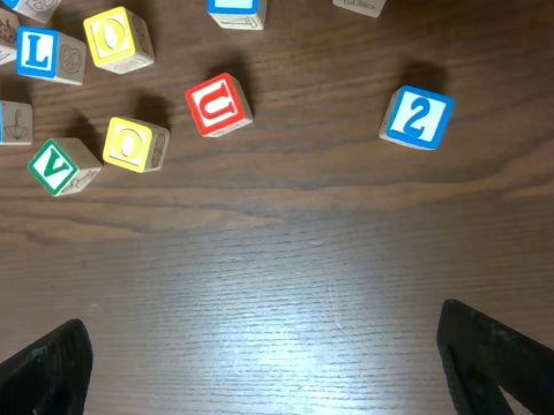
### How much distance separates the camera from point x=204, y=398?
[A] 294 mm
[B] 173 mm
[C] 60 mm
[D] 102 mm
A

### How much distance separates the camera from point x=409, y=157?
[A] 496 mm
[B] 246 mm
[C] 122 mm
B

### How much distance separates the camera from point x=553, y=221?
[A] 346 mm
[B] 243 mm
B

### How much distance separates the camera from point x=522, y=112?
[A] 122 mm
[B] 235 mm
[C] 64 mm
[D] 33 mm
B

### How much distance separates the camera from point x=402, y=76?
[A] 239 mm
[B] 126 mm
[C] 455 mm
A

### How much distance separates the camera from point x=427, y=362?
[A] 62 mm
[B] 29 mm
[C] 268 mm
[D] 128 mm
C

